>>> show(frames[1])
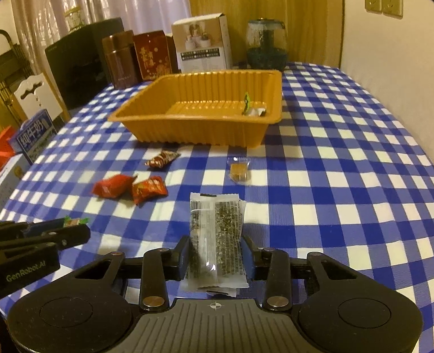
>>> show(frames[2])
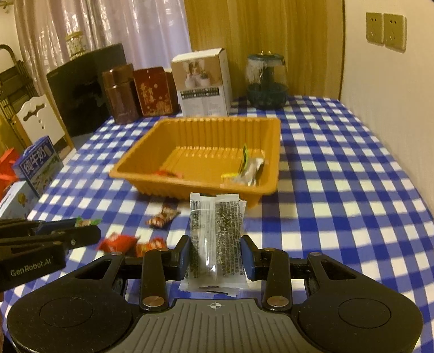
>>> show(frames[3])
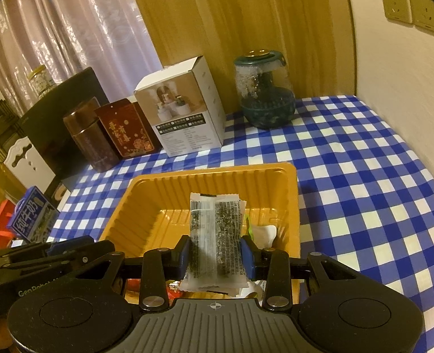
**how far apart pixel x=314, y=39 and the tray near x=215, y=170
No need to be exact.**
Around 424 millimeters, point to point.

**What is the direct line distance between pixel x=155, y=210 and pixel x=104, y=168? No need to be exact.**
Approximately 275 millimeters.

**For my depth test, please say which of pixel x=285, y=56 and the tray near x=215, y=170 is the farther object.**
My answer is pixel x=285, y=56.

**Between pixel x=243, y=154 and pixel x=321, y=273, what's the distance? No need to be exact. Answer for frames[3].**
About 362 millimeters.

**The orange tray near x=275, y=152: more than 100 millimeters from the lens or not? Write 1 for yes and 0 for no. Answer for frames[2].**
1

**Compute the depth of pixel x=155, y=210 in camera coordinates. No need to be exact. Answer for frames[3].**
That's 369 millimeters.

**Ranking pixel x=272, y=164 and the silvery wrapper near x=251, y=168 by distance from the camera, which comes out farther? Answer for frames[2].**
That's the silvery wrapper near x=251, y=168.

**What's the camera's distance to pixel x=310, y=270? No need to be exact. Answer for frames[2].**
I'd estimate 74 millimeters.

